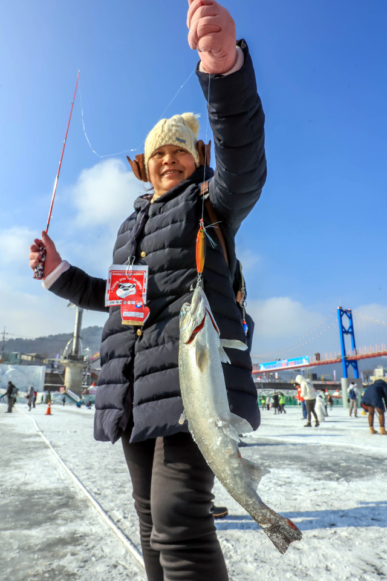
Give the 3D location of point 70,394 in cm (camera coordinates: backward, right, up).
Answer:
(-3934, -1457, -1228)

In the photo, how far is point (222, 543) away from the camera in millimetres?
2031

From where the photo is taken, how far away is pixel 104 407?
1.46 m

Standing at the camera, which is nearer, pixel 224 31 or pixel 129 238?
pixel 224 31

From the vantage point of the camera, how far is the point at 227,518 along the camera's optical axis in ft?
8.16

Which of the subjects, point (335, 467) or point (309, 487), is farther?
point (335, 467)

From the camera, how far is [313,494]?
3012mm

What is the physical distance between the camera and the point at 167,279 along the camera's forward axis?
135cm

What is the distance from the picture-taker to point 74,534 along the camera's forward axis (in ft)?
7.04

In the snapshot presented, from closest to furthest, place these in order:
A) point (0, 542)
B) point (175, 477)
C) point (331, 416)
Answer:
point (175, 477), point (0, 542), point (331, 416)

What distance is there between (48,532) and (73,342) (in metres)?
53.6

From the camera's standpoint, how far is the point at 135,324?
133 cm

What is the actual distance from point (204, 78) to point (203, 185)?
1.21 ft

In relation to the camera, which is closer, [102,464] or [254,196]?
[254,196]

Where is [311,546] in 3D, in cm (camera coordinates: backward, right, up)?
(-201, 71, -155)

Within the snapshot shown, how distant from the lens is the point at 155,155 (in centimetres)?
182

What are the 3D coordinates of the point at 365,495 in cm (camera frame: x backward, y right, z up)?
(-297, 154, -183)

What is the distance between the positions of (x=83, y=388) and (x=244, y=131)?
60492 millimetres

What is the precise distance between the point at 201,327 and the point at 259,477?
323 millimetres

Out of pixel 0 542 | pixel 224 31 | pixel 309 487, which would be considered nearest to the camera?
pixel 224 31

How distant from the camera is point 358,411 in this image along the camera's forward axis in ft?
63.6

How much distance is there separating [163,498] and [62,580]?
3.44ft

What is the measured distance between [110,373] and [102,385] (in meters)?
0.13
